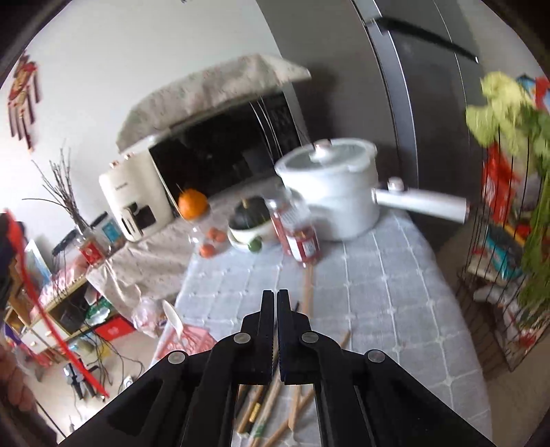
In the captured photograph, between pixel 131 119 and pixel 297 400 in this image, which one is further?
pixel 131 119

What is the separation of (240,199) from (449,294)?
63.2 cm

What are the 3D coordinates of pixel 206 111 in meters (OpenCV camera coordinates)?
(-0.198, -0.368, 0.492)

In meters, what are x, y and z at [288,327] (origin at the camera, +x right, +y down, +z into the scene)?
(0.005, 0.037, 0.087)

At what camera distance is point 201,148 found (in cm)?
54.4

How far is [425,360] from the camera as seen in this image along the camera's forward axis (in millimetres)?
206

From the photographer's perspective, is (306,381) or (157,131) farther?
(157,131)

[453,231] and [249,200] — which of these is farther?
[453,231]

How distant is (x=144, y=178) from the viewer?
584 millimetres

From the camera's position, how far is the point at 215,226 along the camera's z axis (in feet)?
1.880

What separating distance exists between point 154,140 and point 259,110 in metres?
0.318

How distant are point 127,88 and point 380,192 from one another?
3.368ft

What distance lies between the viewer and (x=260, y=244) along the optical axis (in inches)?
17.98

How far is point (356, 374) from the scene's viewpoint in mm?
63

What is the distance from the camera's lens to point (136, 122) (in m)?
0.407

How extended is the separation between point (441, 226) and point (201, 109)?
0.885 metres

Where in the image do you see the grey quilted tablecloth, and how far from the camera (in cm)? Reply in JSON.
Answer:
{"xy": [395, 292], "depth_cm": 31.5}

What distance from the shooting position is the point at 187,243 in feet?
2.317
